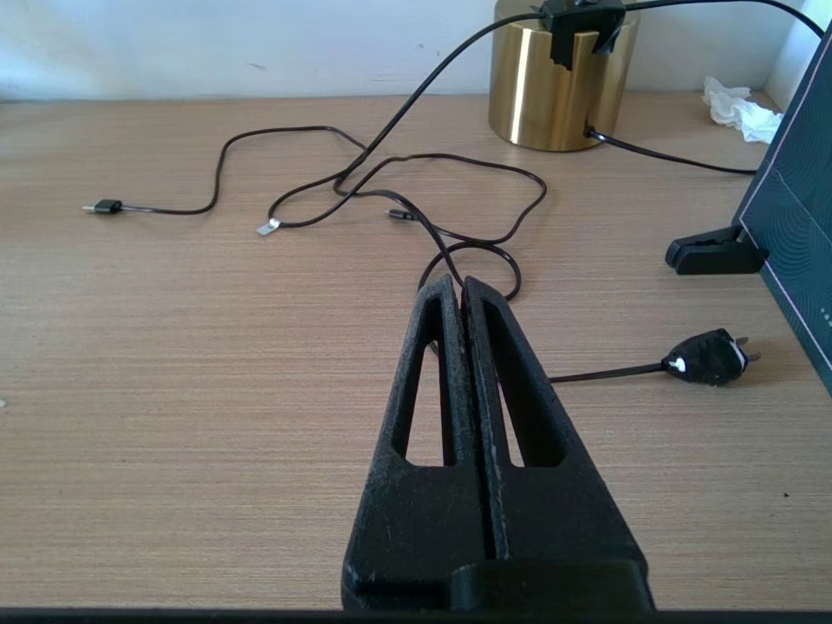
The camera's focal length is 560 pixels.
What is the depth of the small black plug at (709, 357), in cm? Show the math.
True size ≈ 3.2 cm
Edges: (698, 335), (723, 384)
Size in the image = √((723 - 698)² + (384 - 335)²) = 55 px
Distance from the camera = focal length × true size / size in the image = 560 × 3.2 / 55 = 32.6 cm
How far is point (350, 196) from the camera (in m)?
0.47
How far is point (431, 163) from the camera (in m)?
0.50
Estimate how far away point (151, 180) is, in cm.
49.1
